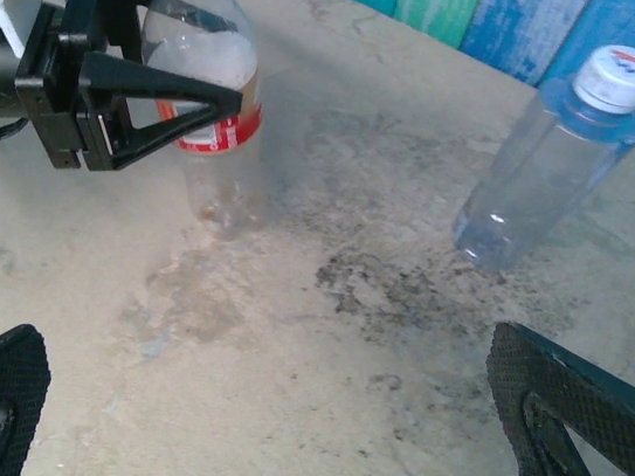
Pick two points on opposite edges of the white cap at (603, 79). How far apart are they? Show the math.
Actual size: about 3.1 cm
Edges: (603, 47), (603, 110)
Size in pixels = 110 - 47 = 63 px
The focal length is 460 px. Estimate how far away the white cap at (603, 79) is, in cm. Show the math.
Distance = focal length * actual size / size in pixels = 460 * 3.1 / 63 = 22.6 cm
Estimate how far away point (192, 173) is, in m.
0.315
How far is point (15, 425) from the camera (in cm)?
8.5
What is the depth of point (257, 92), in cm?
26.9
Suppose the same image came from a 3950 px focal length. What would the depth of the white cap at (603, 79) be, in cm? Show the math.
Distance = focal length * actual size / size in pixels = 3950 * 3.1 / 63 = 194.4 cm
